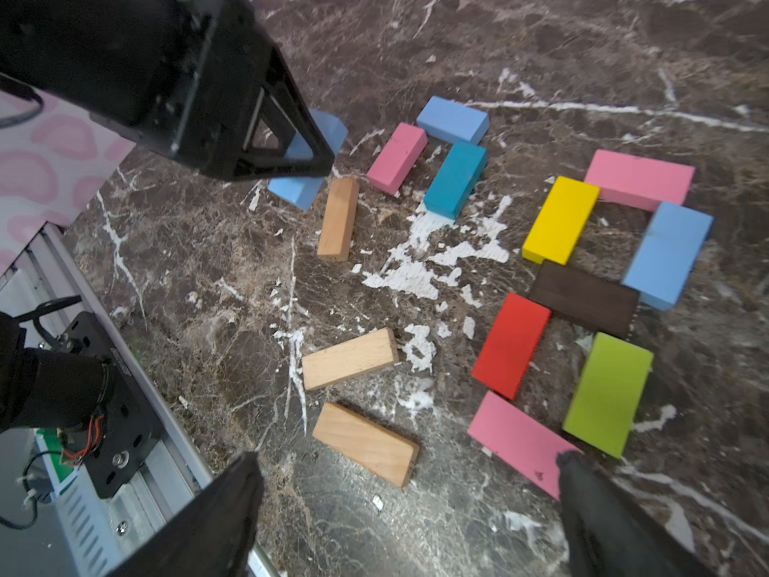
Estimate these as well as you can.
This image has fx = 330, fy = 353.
Can you confirm the jaws are lined up with the base pink block at pixel (x=390, y=169) to within 2.1cm? Answer yes or no.
No
Can you confirm the jaws are lined up with the yellow block at pixel (x=567, y=209) to within 5cm? Answer yes or no.
No
Could you work out how far sideways the hand must move to line up with the blue brick at pixel (x=662, y=264) in centimetres? Positive means right.
15.6
L/R offset to the pink brick at pixel (x=639, y=182) from the tips in centimetres? Positive means right.
15.7
How should the TCP move vertically in its camera image, up or down, to point straight at the pink brick at pixel (x=639, y=182)?
up
